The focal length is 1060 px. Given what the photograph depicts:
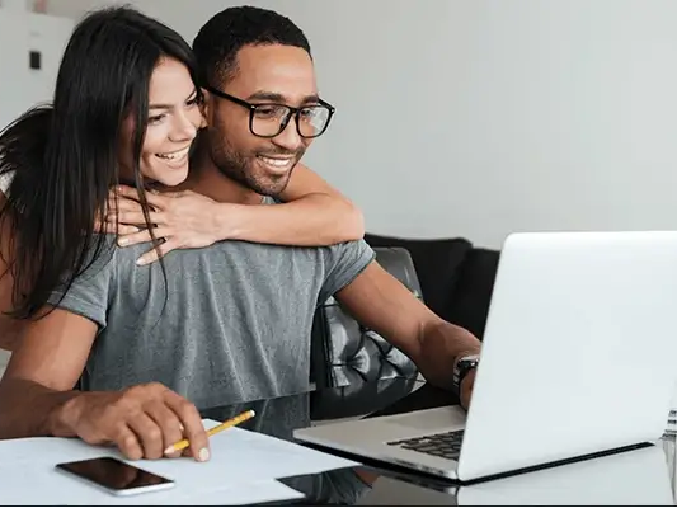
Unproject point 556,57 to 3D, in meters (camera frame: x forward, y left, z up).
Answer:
(4.28, -0.88, 0.79)

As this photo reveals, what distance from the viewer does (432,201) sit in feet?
15.6

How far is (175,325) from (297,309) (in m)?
0.25

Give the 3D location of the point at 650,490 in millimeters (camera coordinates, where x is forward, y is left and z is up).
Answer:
(1006, -295, -224)

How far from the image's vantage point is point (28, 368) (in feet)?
4.32

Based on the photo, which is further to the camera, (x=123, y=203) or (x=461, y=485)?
(x=123, y=203)

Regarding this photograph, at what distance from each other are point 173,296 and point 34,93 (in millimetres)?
4709

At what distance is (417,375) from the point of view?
2134 millimetres

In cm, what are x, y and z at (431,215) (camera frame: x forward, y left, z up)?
(474, -41, 17)

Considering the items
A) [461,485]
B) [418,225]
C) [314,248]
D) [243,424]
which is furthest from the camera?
[418,225]

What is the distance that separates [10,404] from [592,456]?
0.68m

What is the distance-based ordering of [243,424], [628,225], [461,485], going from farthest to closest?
1. [628,225]
2. [243,424]
3. [461,485]

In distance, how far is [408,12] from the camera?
15.8ft

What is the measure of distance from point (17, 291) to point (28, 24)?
4755 mm

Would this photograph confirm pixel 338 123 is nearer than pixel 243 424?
No

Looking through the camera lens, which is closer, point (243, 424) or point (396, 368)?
point (243, 424)

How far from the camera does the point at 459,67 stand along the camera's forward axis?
462 cm

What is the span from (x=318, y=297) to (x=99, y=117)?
1.97 feet

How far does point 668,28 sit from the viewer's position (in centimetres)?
393

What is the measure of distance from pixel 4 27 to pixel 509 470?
5.33 meters

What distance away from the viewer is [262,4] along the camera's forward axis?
5.61 metres

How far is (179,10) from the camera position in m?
5.96

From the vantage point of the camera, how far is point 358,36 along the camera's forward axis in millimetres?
5065
